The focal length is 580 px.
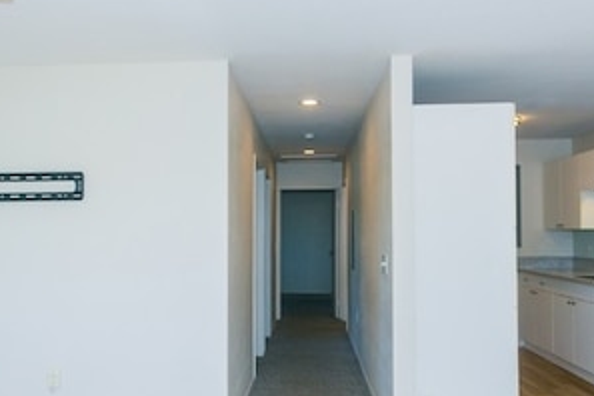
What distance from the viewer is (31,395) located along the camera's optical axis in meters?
3.47

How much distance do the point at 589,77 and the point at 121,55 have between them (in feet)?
10.1

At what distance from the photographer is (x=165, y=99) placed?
3.55 meters

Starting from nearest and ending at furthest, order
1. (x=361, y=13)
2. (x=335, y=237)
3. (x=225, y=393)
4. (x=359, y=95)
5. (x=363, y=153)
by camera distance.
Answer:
(x=361, y=13) < (x=225, y=393) < (x=359, y=95) < (x=363, y=153) < (x=335, y=237)

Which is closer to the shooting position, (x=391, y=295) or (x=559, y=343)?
(x=391, y=295)

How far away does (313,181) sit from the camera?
862 cm

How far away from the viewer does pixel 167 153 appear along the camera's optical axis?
354 centimetres

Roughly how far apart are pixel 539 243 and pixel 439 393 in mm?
3708

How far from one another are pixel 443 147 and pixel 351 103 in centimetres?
134

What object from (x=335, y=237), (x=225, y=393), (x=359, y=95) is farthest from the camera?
(x=335, y=237)

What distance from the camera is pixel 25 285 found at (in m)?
3.51

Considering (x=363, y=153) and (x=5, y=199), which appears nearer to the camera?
(x=5, y=199)

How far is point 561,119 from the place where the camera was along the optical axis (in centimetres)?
551

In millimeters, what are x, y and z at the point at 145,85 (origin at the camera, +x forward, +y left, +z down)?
(3549, 951, -699)

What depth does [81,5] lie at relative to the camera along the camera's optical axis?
2.59 m

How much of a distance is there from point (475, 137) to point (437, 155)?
0.25 m

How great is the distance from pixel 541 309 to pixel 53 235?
4.62 metres

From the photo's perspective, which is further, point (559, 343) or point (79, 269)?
point (559, 343)

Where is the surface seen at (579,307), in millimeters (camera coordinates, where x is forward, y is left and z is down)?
(5065, -2385, 931)

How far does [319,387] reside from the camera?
4.78 metres

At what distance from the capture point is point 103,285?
3503 mm

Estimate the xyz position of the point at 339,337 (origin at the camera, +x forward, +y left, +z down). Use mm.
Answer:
(6983, -484, 1674)

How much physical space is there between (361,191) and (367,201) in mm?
557
